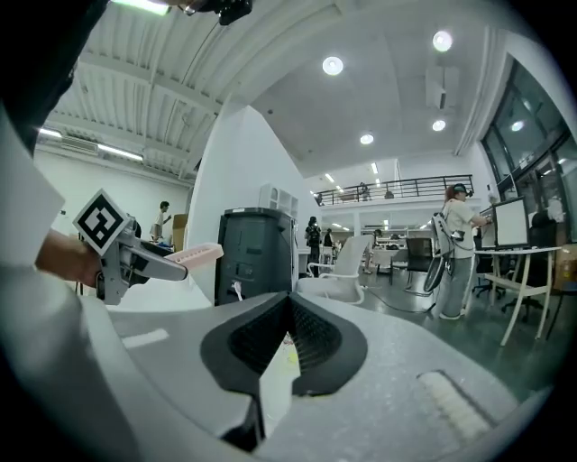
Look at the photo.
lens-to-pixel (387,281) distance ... 2.6 m
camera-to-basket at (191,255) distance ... 0.2 m
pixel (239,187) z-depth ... 2.1 m
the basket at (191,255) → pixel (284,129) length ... 6.1 m
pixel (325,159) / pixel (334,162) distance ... 0.4 m
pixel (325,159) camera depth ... 6.1 m
